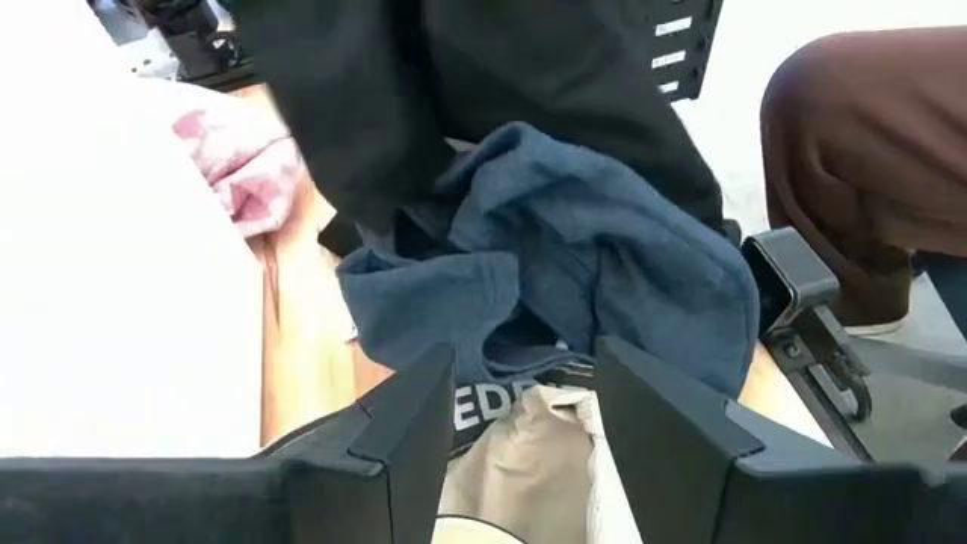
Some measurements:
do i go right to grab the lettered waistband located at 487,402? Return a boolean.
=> False
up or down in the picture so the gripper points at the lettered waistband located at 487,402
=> down
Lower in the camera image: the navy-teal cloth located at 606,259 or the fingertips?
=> The fingertips
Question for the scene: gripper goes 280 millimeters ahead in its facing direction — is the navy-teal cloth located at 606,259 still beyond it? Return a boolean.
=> False
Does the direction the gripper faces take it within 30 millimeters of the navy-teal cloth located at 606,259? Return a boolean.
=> False
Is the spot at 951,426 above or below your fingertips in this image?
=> Below
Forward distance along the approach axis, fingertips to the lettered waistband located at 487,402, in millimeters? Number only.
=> 104
